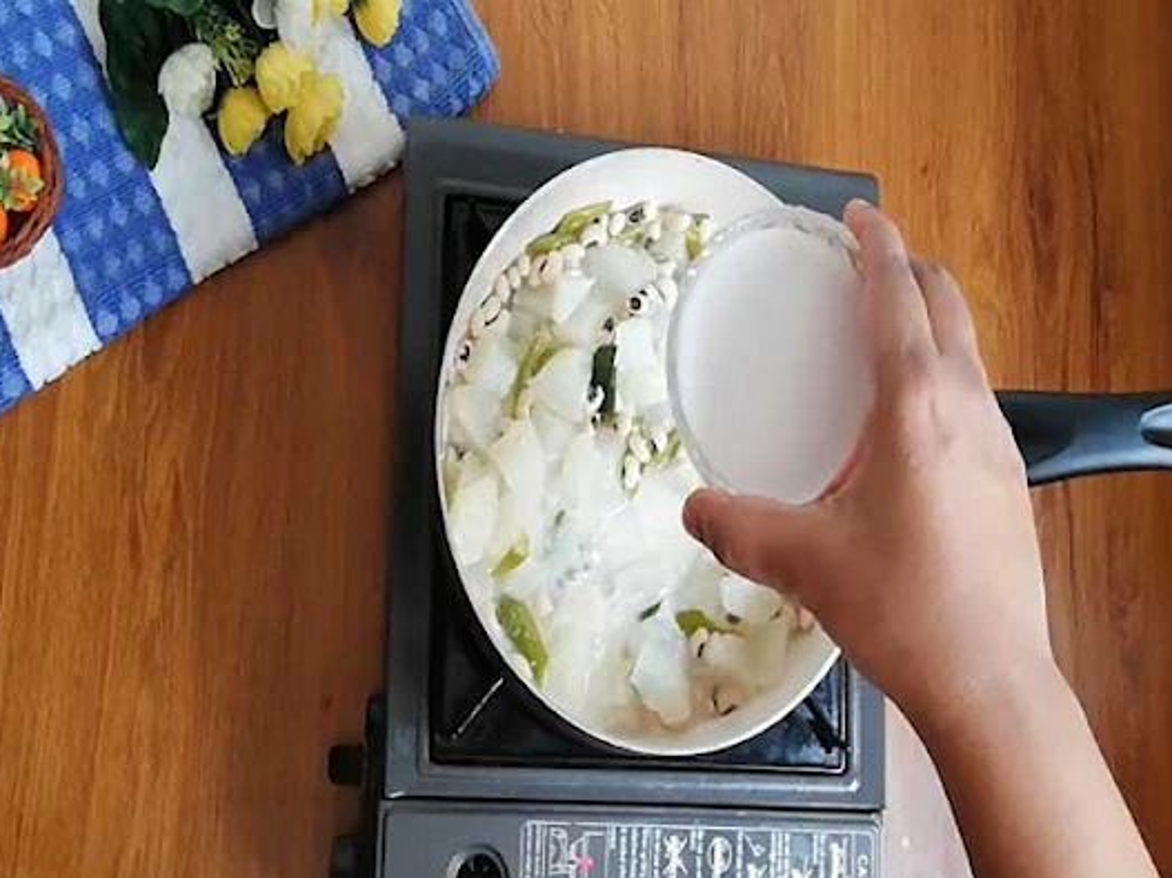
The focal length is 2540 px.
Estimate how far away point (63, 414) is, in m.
1.098
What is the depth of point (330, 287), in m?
1.127
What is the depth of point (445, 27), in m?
1.145
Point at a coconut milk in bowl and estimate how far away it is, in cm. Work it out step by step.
Pixel: (770, 354)
Opposite edges: (761, 494), (779, 207)
Span in pixels = √((779 - 761)² + (494 - 207)²) = 288 px
Real span ≈ 10.4 cm
Distance from the camera = focal length · real span / span in pixels = 2540 · 10.4 / 288 = 91.7 cm
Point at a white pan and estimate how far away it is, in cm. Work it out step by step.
Pixel: (503, 247)
Opposite edges: (592, 158), (690, 754)
Span in pixels = √((690 - 592)² + (754 - 158)²) = 604 px
Real span ≈ 24.2 cm
Distance from the camera = focal length · real span / span in pixels = 2540 · 24.2 / 604 = 101.8 cm
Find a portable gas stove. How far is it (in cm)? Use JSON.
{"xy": [570, 807], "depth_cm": 104.3}
